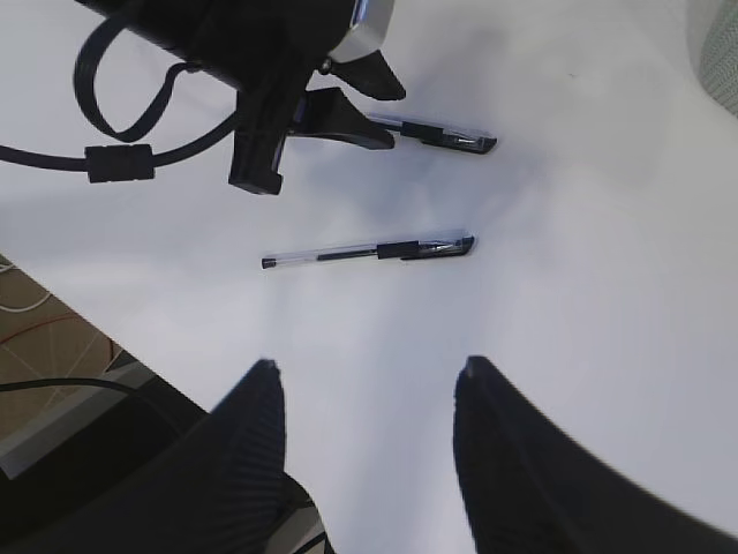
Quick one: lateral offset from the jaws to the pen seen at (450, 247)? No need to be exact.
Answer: 6 cm to the right.
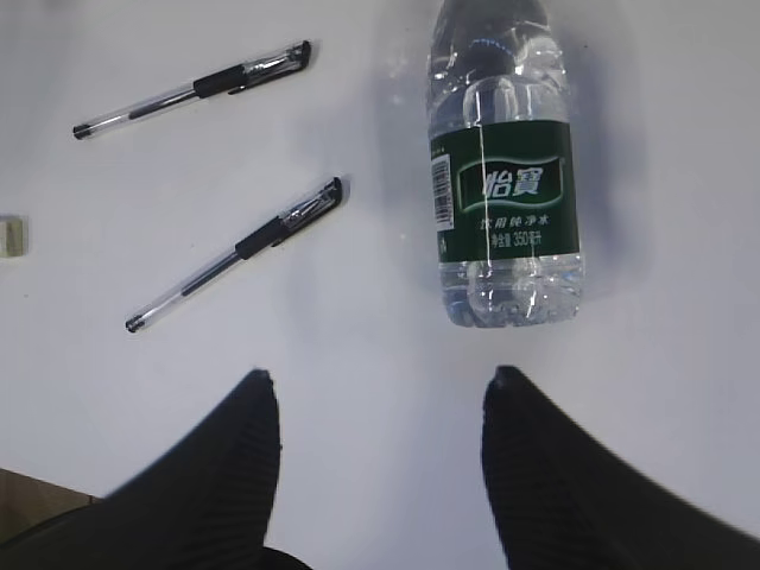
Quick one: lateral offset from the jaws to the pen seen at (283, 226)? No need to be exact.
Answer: 5 cm to the left.
